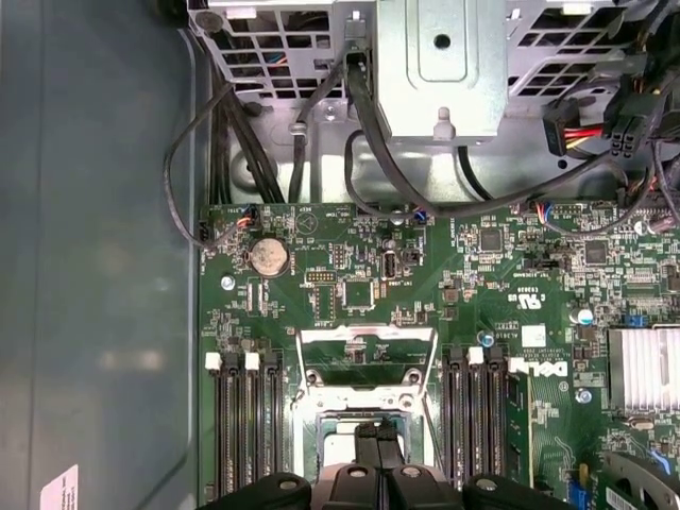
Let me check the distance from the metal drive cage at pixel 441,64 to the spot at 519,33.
The distance from the metal drive cage at pixel 441,64 to the spot at 519,33 is 5.3 cm.
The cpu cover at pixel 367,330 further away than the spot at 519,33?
yes
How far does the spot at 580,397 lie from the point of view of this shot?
In this image, the depth of the spot at 580,397 is roughly 22.6 cm.
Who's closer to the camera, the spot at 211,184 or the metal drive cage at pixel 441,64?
Looking at the spot at 211,184 and the metal drive cage at pixel 441,64, what sits nearer the lens is the metal drive cage at pixel 441,64.
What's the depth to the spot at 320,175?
From where the picture was taken, the spot at 320,175 is about 25.1 cm away.
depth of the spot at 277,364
The estimated depth of the spot at 277,364 from the camera is 21.5 cm.
